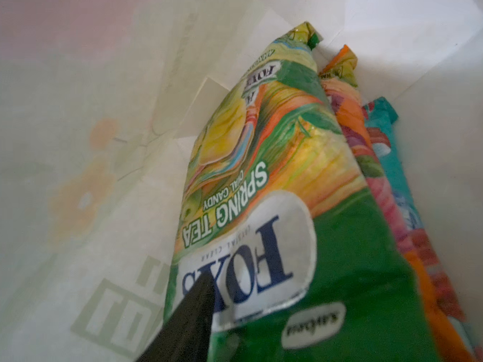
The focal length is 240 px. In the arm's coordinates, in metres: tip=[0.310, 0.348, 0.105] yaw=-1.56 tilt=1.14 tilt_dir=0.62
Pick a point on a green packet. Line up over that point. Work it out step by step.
Green packet: at (284, 229)
Going straight down, the gripper lands at: (272, 283)
Error right in the picture ≈ 0.016 m
Error up in the picture ≈ 0.019 m
Picture right, in the arm's axes = (cos(yaw), sin(yaw)) = (cos(-1.56), sin(-1.56)) = (0.011, -1.000)
Picture up, in the arm's axes = (-sin(yaw), cos(yaw)) = (1.000, 0.011)
Move = error right · picture right + error up · picture up = 0.016 · (0.011, -1.000) + 0.019 · (1.000, 0.011) = (0.019, -0.016) m
Target = tip + move = (0.310, 0.348) + (0.019, -0.016) = (0.329, 0.332) m
Length of the move = √(0.019² + (-0.016)²) = 0.025 m
Lined up to begin with (within 0.02 m)? 0.025 ≥ 0.02, so no
